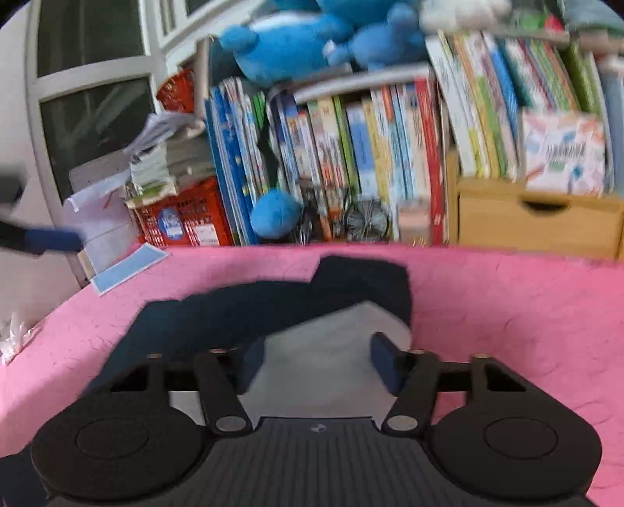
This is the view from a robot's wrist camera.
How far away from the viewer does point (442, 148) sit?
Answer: About 31.7 cm
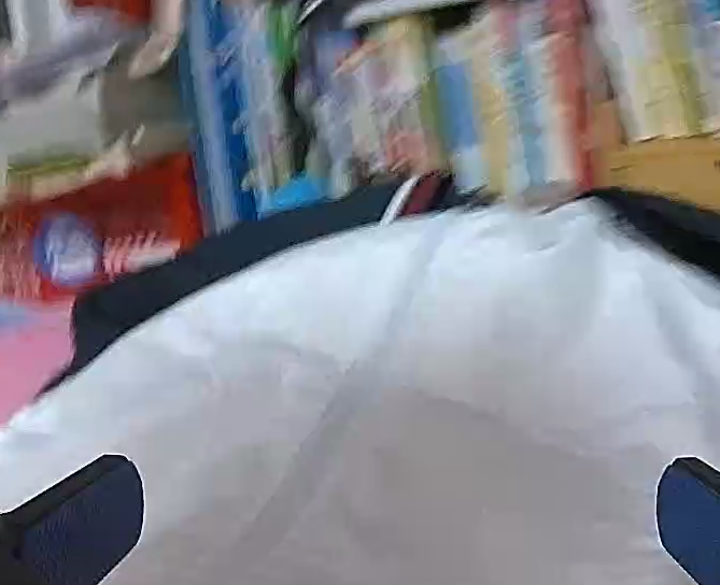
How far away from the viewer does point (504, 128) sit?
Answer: About 67.7 cm
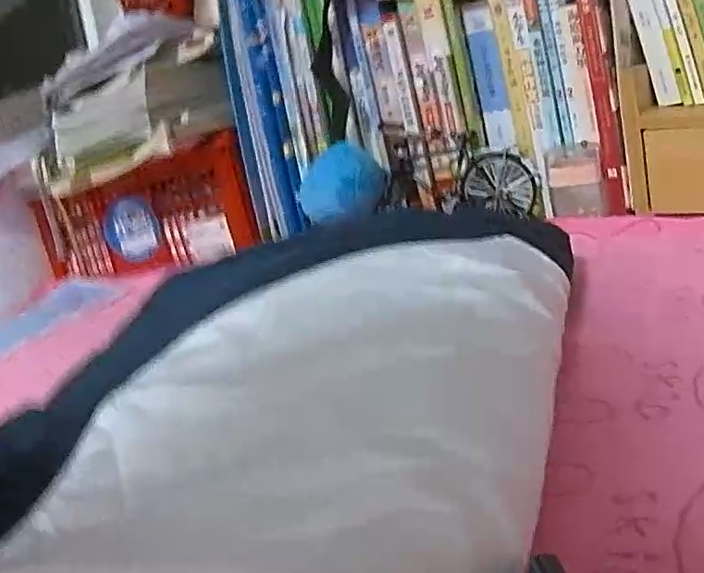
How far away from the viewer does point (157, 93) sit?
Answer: About 64.6 cm
